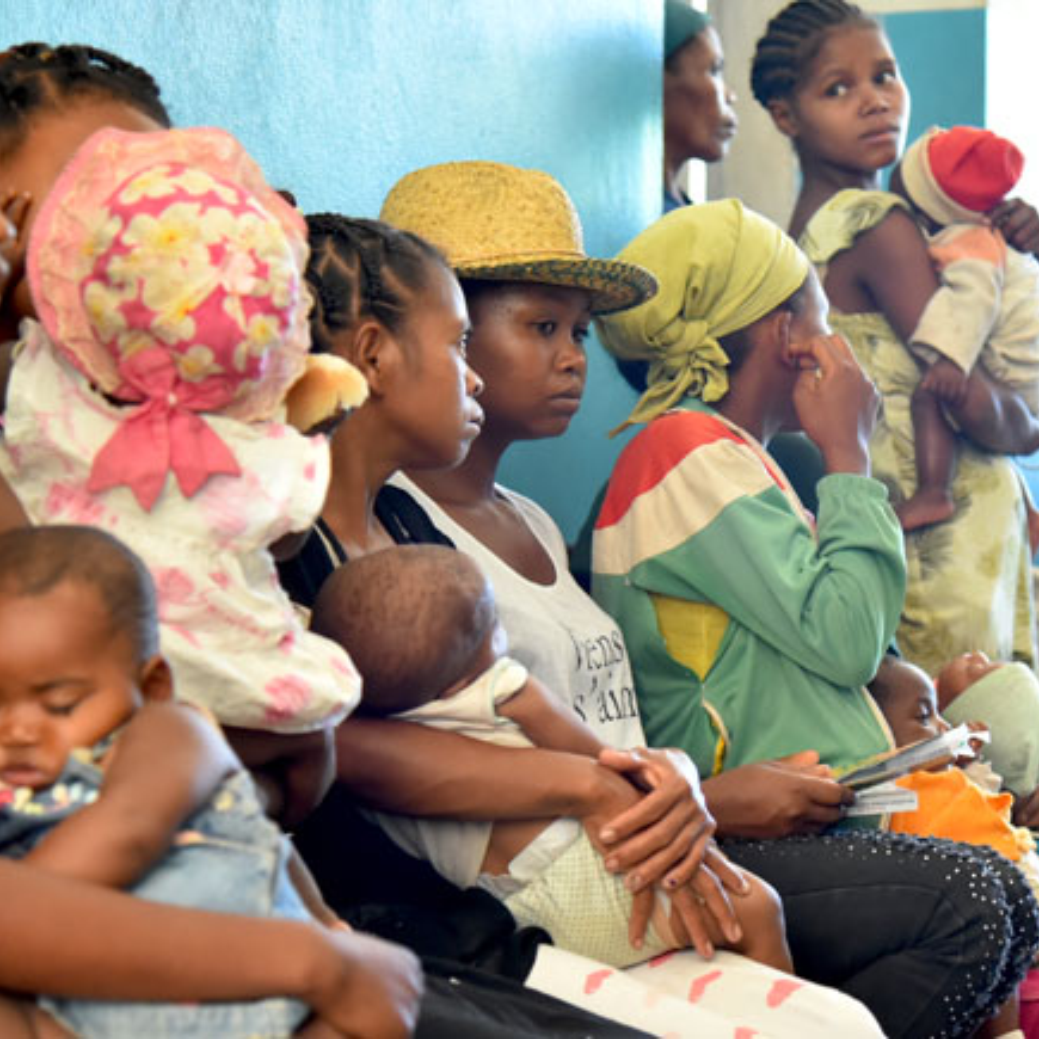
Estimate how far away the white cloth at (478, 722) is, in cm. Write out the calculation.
Edges: (509, 657), (500, 894)
Actual span ≈ 27.8 cm
Apparent span = sqrt((509 - 500)^2 + (894 - 657)^2) = 237 px
Focal length ≈ 2130 px
Depth = focal length * actual span / apparent span = 2130 * 27.8 / 237 = 249.8 cm
